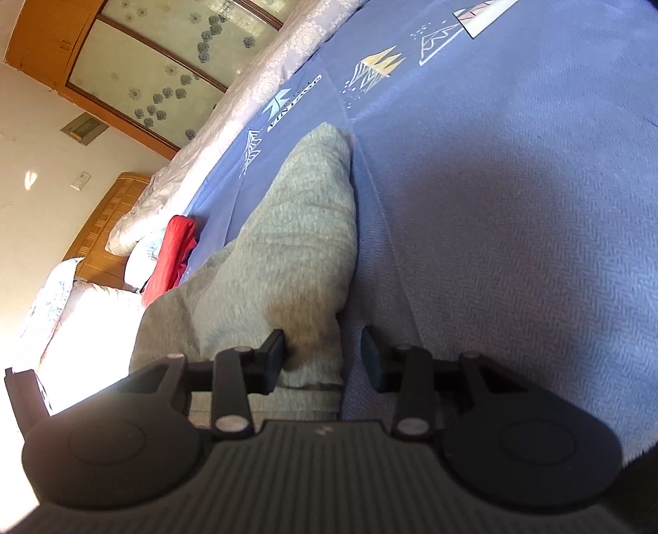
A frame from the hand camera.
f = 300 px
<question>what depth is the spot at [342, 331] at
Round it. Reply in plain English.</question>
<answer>Estimated at 0.19 meters.</answer>
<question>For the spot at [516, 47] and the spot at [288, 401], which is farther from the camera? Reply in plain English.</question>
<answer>My answer is the spot at [516, 47].</answer>
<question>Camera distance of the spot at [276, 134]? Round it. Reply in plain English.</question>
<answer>0.58 meters.</answer>
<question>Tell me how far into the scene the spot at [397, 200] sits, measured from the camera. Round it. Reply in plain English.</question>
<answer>About 0.21 meters from the camera.</answer>
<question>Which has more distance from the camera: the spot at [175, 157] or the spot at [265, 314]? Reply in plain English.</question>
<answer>The spot at [175, 157] is further.</answer>
